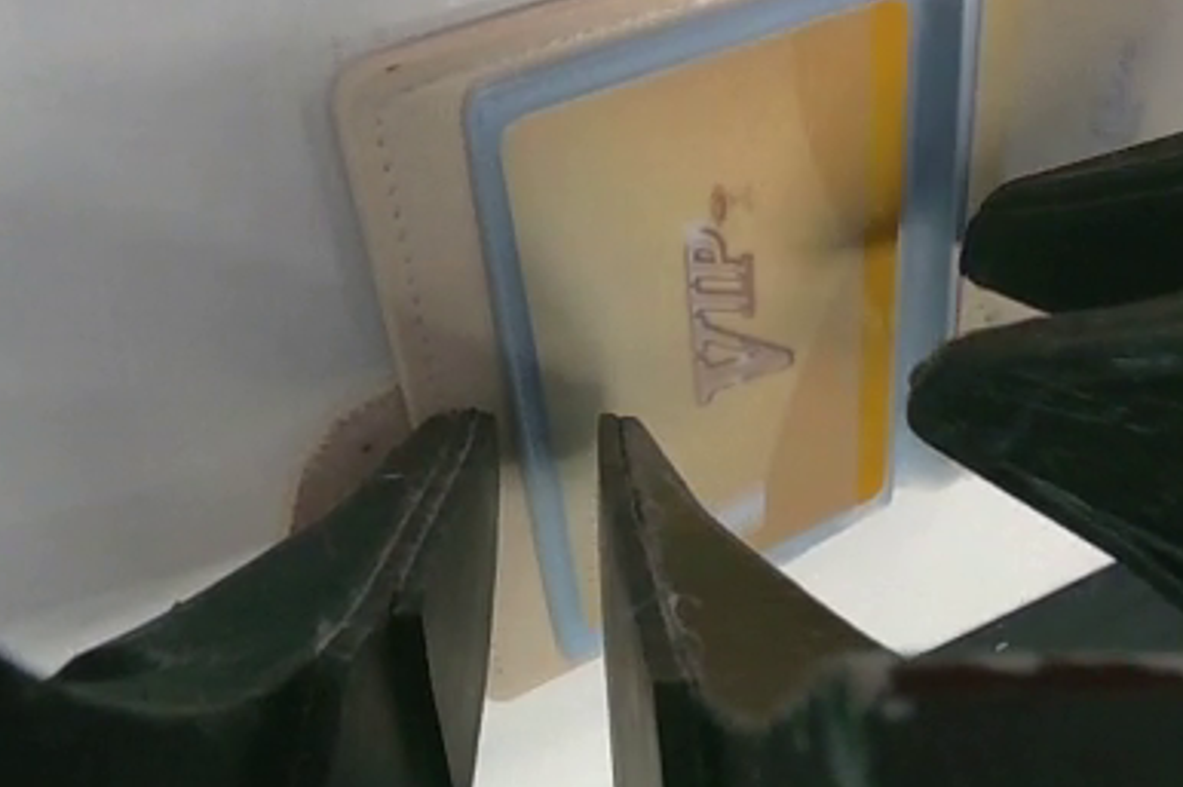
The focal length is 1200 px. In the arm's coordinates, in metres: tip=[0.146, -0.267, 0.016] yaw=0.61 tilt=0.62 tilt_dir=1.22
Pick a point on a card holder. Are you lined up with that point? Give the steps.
Card holder: pixel (406, 194)
Where the gripper would land if it went straight down: (524, 408)
Error right in the image ≈ -0.013 m
Error up in the image ≈ 0.034 m
Image right, in the arm's axes = (cos(yaw), sin(yaw)) = (cos(0.61), sin(0.61)) = (0.820, 0.573)
Image up, in the arm's axes = (-sin(yaw), cos(yaw)) = (-0.573, 0.820)
Move = error right × image right + error up × image up = -0.013 × (0.820, 0.573) + 0.034 × (-0.573, 0.820) = (-0.030, 0.020) m
New position = tip + move = (0.146, -0.267) + (-0.030, 0.020) = (0.116, -0.247) m
Distance to move = √((-0.030)² + 0.020²) = 0.036 m
Lined up (within 0.02 m)? 0.036 ≥ 0.02, so no
